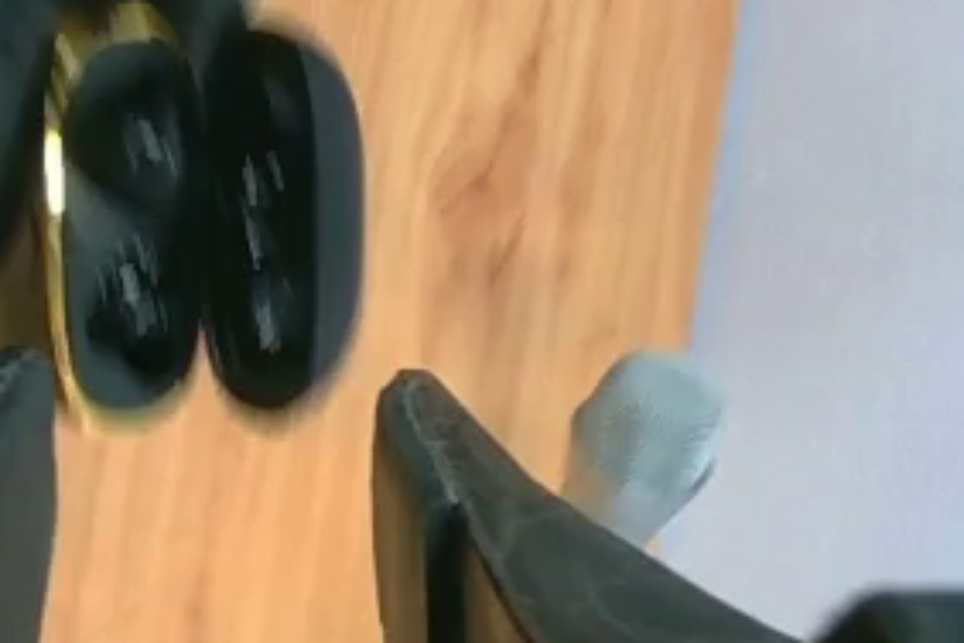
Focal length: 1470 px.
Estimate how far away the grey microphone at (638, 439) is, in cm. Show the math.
Real span ~ 4.7 cm
Edges: (588, 401), (702, 488)
Apparent span = sqrt((702 - 588)**2 + (488 - 401)**2) = 143 px
Depth = focal length * real span / apparent span = 1470 * 4.7 / 143 = 48.3 cm
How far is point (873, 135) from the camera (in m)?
0.664
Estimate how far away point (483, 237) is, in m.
0.630
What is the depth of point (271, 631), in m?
0.572
